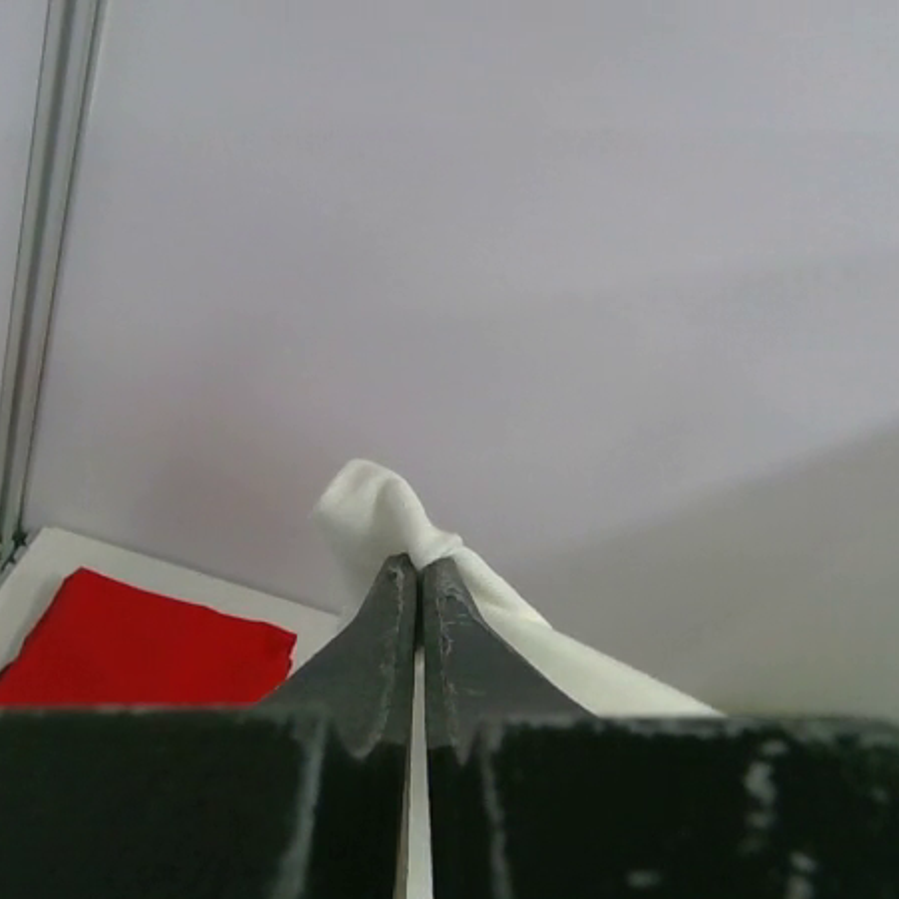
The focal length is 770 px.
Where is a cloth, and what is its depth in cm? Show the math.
Location: (112, 642)
Opposite edges: (28, 636), (294, 636)
Apparent size = 294 - 28 = 266 px
Physical size ≈ 25.3 cm
Distance from the camera = focal length * physical size / apparent size = 770 * 25.3 / 266 = 73.2 cm
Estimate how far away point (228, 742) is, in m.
0.032
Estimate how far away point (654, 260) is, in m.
0.694
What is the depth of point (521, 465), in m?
0.820
